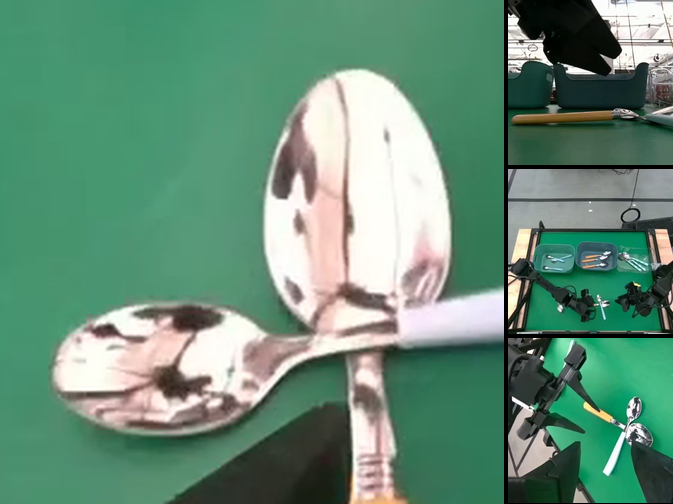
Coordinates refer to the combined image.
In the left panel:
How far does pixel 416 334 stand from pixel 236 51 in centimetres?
9.7

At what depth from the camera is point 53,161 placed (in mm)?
202

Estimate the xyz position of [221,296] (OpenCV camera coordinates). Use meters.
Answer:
(-0.006, 0.010, 0.179)

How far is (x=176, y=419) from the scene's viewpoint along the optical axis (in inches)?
6.20

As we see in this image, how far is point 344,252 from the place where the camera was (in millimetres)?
166

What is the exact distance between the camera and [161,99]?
0.687ft

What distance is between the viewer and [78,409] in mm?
158

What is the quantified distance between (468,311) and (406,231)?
2.2cm

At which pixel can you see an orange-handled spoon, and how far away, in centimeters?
(356,209), 16.7 centimeters

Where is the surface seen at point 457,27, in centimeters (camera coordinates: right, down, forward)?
(5.7, -6.3, 21.6)

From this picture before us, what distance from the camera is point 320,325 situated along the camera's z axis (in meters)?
0.164

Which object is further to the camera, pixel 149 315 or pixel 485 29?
pixel 485 29

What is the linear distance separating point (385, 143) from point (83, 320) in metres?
0.076

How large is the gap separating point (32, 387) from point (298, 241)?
0.204 ft

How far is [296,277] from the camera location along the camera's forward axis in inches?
6.63

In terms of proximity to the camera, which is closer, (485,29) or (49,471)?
(49,471)

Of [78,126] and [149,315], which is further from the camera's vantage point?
[78,126]

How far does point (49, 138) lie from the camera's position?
0.673ft
